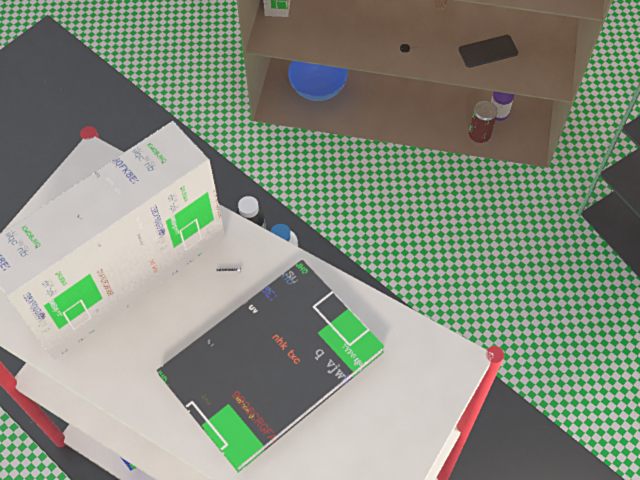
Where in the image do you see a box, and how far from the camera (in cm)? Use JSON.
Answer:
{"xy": [110, 239], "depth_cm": 82.7}

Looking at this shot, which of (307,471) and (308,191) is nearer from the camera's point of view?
(307,471)

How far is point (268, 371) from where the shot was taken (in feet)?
2.921

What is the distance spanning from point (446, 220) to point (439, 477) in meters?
1.374

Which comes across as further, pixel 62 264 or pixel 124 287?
pixel 124 287

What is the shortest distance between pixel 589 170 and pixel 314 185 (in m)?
0.786

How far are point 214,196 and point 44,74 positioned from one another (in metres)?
0.916

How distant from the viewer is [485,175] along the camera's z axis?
269.0 cm

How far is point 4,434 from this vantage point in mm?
2349

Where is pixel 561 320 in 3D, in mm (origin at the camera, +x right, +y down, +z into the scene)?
(634, 211, 2480)

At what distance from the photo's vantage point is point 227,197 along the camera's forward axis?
1564mm

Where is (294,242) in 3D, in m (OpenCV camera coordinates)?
(-0.039, 0.004, 1.434)

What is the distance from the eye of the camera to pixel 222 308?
939 millimetres

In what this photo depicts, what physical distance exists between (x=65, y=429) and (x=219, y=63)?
1.723 meters

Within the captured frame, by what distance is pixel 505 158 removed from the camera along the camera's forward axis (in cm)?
271.0

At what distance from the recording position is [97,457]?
1349 mm

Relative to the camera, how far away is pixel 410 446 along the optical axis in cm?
87.2
